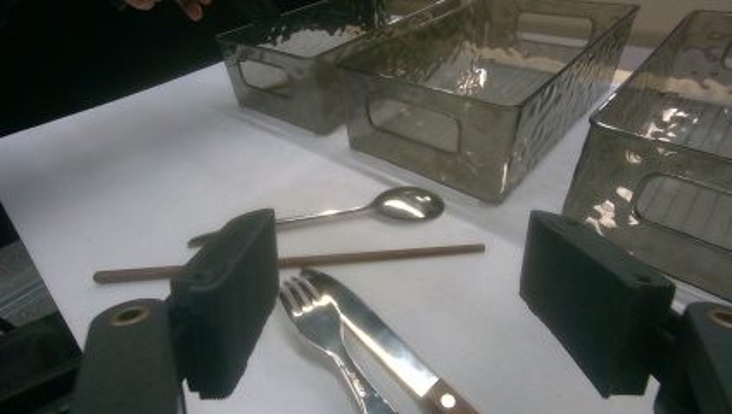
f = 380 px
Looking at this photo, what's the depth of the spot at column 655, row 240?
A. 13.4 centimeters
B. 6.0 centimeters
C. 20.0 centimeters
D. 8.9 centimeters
C
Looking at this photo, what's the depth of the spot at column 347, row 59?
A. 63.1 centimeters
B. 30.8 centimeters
B
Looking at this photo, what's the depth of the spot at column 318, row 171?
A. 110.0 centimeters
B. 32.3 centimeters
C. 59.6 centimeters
B
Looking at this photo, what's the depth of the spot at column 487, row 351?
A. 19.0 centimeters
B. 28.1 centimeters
A
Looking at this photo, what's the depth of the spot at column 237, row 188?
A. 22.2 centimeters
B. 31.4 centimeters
B
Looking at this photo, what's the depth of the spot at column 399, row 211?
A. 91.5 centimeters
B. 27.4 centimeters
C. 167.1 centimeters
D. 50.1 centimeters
B
